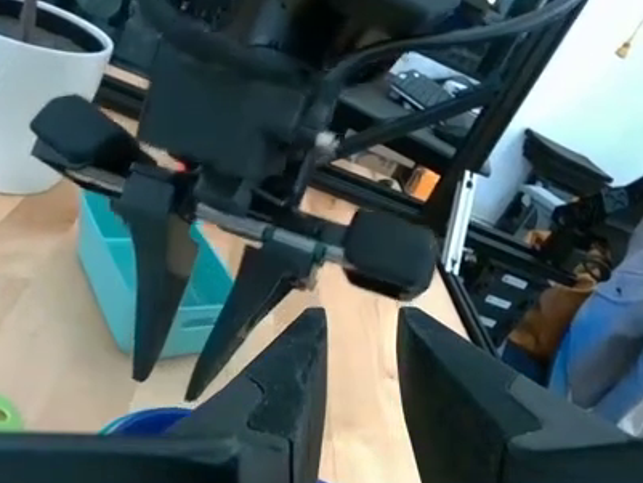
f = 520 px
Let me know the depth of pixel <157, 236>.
~23.8 cm
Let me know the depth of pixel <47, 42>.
~44.1 cm
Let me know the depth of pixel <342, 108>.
~105.8 cm
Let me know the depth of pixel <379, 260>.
~22.5 cm
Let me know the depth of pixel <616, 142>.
~298.6 cm
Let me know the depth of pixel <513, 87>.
~69.9 cm
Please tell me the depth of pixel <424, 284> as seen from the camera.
~22.5 cm
